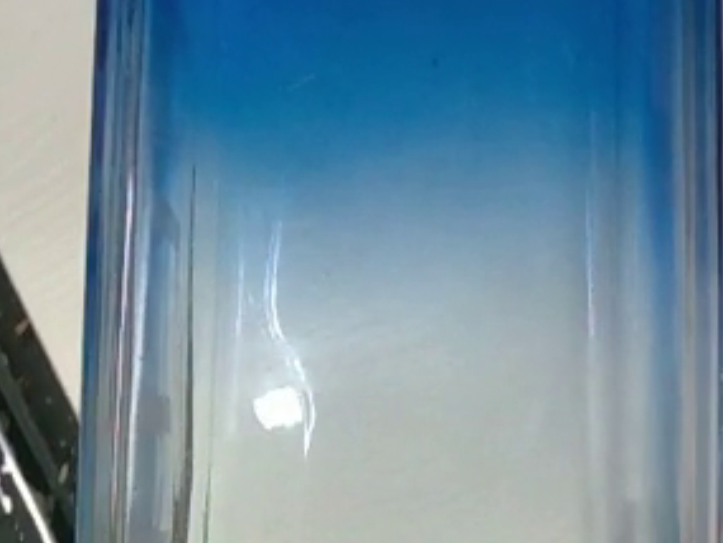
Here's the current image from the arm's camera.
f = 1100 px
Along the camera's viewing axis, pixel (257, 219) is 10 centimeters out.
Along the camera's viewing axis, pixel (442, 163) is 10 centimeters out.
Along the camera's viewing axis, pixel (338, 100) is 10 centimeters out.
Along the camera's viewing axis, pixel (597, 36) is 10 centimeters out.
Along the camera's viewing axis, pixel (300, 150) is 10 centimeters out.
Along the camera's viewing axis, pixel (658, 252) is 10 centimeters out.
